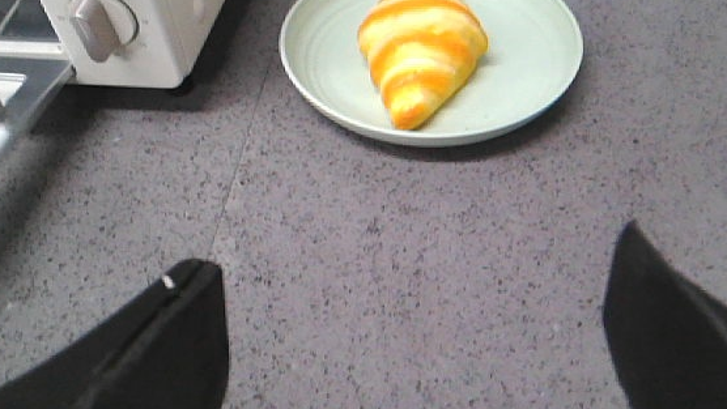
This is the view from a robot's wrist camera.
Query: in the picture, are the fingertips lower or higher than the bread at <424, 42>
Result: The fingertips are lower in the picture.
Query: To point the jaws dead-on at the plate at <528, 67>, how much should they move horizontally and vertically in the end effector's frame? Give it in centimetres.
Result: Move 8.1 centimetres to the right and 4.4 centimetres down.
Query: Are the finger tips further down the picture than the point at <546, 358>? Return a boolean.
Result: False.
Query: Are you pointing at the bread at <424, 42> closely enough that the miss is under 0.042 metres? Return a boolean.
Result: true
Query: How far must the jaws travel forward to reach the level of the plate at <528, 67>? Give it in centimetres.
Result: 31.9 centimetres in the pointing direction.
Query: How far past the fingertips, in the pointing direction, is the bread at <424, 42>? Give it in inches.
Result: Approximately 11.3 inches.
